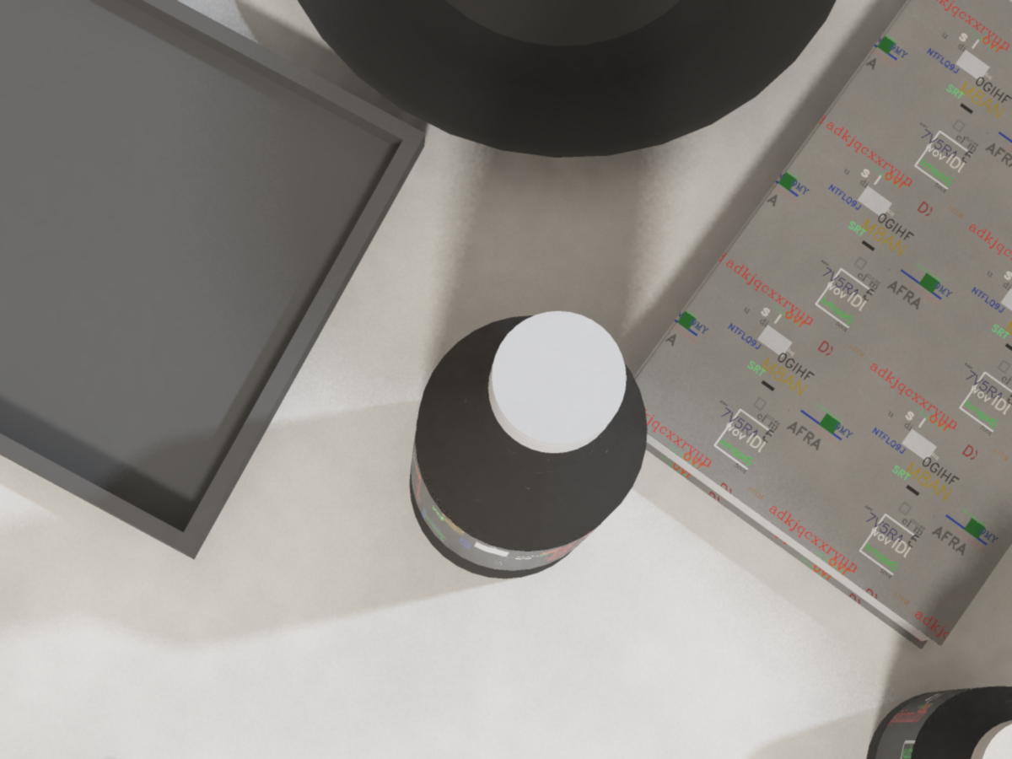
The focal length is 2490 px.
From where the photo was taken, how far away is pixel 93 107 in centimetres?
79.0

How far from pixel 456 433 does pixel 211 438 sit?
0.578 ft

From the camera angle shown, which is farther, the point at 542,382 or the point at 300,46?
the point at 300,46

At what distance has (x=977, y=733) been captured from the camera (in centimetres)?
68.7

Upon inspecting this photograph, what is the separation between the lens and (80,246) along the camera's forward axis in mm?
783

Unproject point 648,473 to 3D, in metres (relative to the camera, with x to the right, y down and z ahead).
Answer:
(0.045, 0.030, 0.785)

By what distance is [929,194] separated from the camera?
30.50 inches

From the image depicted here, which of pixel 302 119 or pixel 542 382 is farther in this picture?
pixel 302 119

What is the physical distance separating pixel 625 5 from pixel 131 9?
159mm

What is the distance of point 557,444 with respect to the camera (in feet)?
1.816

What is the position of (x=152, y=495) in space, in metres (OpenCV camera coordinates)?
(-0.110, 0.036, 0.773)

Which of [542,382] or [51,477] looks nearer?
[542,382]

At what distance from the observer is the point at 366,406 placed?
2.572 feet

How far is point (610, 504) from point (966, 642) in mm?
193

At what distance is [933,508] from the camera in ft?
2.495

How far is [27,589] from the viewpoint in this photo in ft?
2.526

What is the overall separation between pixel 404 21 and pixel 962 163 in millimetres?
182
